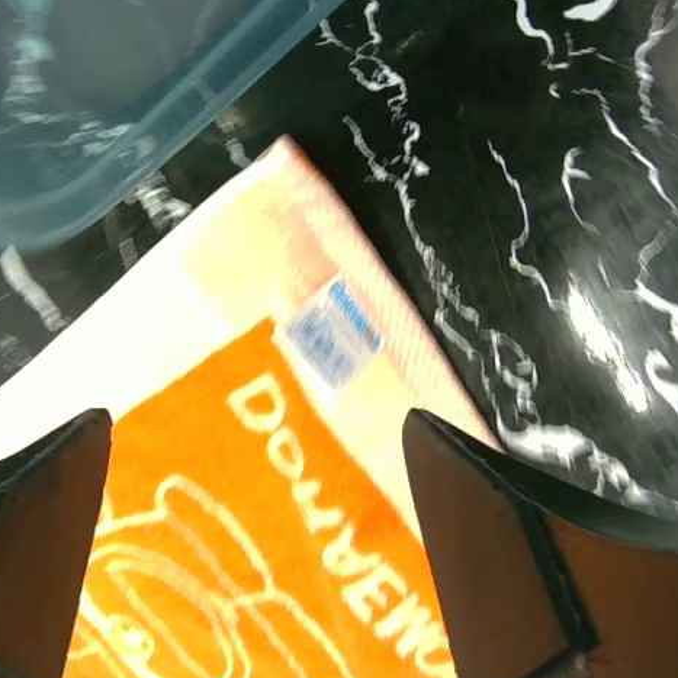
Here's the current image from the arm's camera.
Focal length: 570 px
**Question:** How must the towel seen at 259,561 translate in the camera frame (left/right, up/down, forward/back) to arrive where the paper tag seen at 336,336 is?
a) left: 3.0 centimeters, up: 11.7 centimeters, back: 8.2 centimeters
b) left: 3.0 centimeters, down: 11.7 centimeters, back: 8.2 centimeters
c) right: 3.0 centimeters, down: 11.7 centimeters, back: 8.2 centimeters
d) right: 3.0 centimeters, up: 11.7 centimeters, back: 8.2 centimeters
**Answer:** d

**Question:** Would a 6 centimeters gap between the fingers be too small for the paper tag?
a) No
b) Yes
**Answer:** a

